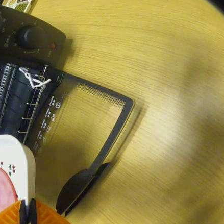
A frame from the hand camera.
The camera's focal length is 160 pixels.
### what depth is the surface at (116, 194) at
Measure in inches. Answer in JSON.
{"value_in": 7.3}

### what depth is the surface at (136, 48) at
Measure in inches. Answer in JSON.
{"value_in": 7.9}

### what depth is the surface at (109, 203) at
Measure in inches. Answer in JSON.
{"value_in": 7.3}

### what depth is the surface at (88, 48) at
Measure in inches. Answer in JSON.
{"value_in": 8.9}

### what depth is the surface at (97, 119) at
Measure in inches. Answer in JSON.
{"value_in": 8.2}

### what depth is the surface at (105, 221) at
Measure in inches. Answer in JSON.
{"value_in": 7.1}

